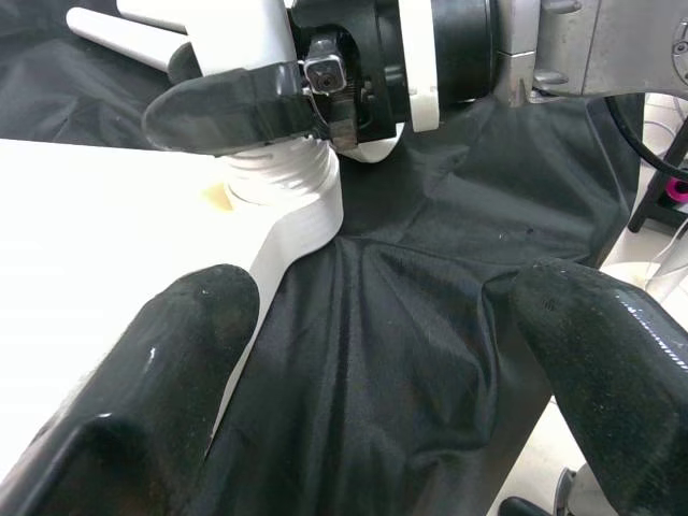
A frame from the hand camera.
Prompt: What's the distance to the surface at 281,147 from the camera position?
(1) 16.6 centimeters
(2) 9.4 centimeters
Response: (1) 16.6 centimeters

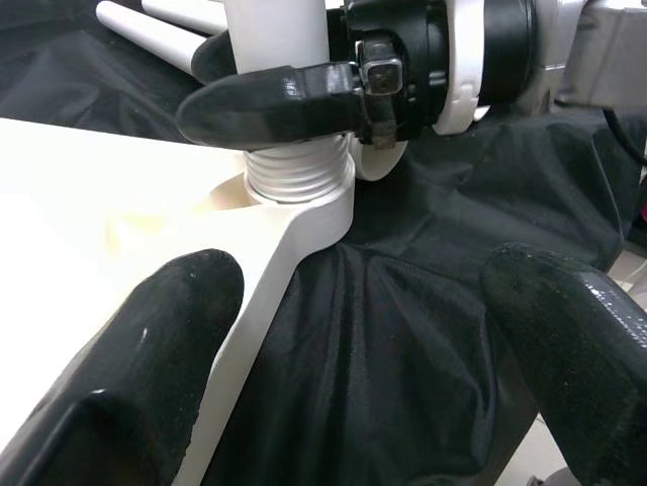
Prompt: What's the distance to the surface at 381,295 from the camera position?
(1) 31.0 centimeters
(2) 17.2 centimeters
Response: (2) 17.2 centimeters

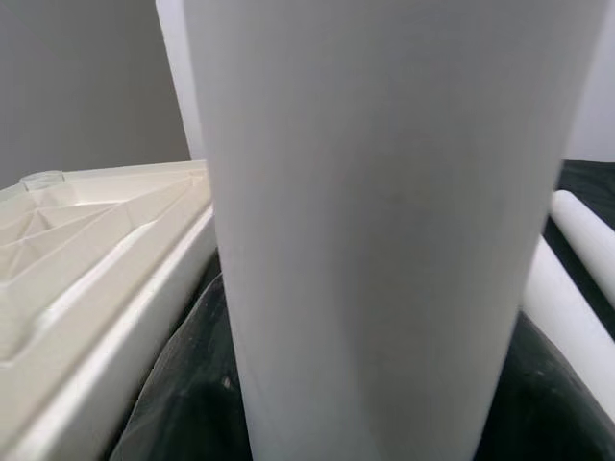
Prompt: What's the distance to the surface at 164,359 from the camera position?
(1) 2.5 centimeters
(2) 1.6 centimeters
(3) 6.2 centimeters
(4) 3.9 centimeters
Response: (3) 6.2 centimeters

